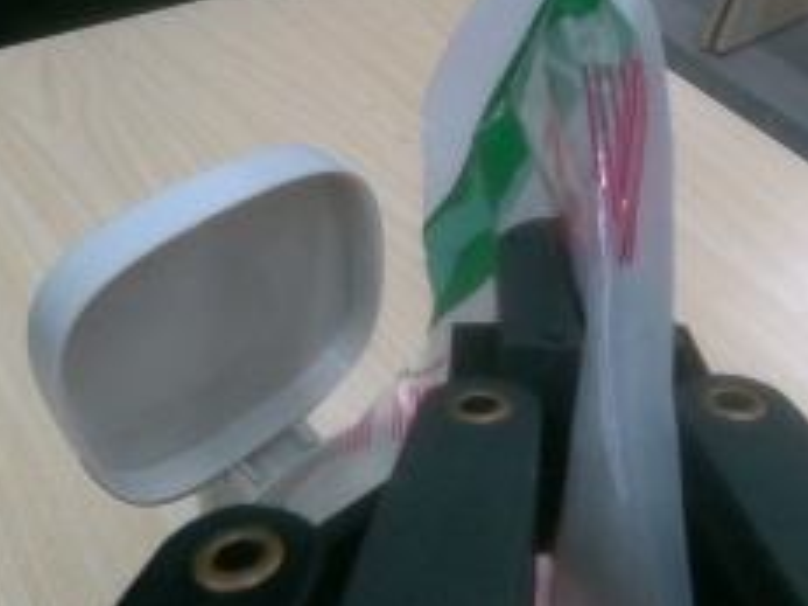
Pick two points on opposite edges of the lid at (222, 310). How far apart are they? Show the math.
Physical size ≈ 7.3 cm
Edges: (57, 417), (375, 212)
Apparent size = √((375 − 57)² + (417 − 212)²) = 378 px
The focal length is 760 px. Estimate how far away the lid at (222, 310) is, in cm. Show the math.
Depth = focal length × physical size ÷ apparent size = 760 × 7.3 ÷ 378 = 14.7 cm
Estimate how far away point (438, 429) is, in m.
0.067
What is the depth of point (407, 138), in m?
0.439
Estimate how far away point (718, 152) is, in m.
0.479
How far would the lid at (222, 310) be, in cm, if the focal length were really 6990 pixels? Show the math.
Depth = focal length × physical size ÷ apparent size = 6990 × 7.3 ÷ 378 = 135.0 cm
